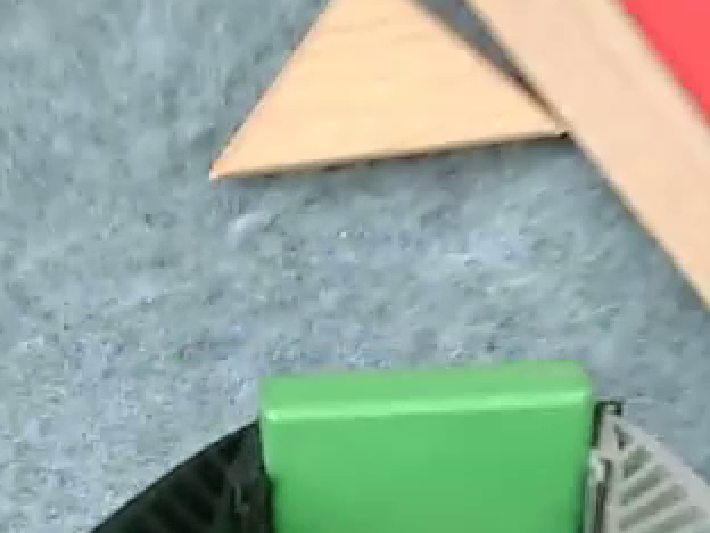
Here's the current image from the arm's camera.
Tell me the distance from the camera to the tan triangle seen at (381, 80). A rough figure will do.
134 mm, roughly.

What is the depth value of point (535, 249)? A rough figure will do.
154 mm.

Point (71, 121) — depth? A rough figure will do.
Its depth is about 147 mm.

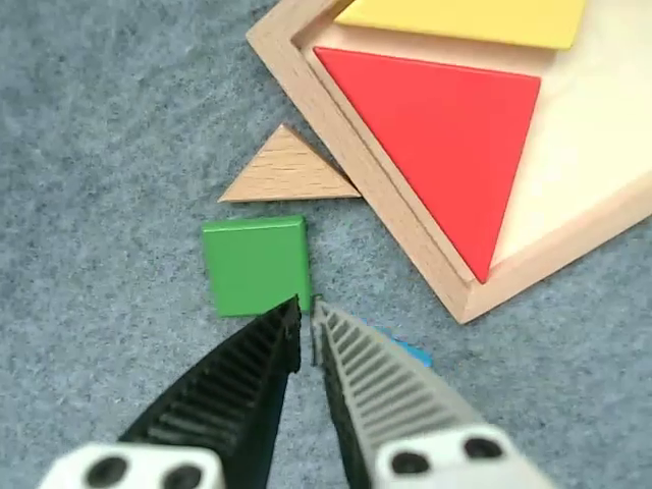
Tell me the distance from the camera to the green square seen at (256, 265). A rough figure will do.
162 mm, roughly.

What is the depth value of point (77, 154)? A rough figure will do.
160 mm.

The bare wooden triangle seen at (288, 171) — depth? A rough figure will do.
Its depth is about 149 mm.

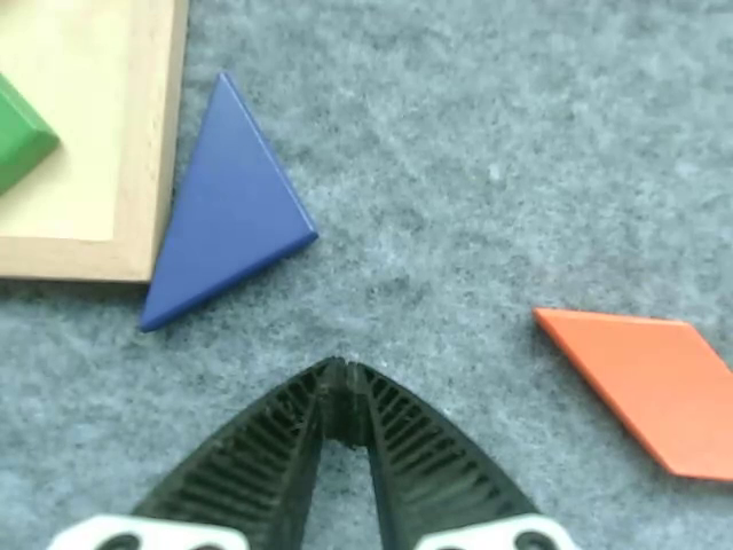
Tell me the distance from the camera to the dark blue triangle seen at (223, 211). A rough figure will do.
123 mm, roughly.

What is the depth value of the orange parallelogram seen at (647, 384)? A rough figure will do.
121 mm.

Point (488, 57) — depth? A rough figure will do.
Its depth is about 138 mm.

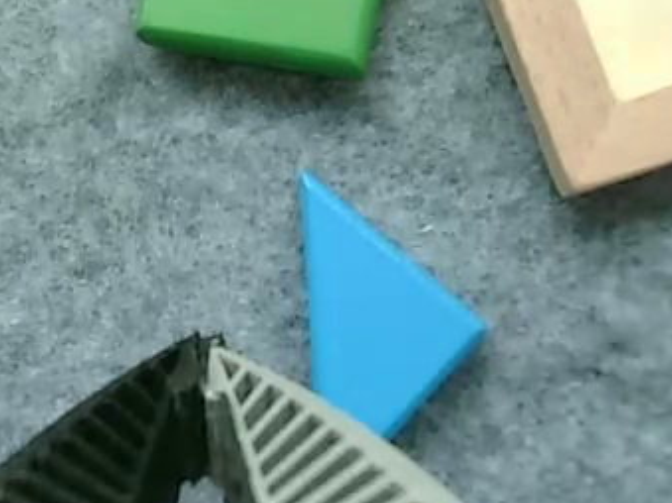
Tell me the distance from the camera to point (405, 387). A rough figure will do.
127 mm, roughly.

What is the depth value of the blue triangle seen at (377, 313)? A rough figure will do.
128 mm.

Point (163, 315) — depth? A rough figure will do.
Its depth is about 139 mm.

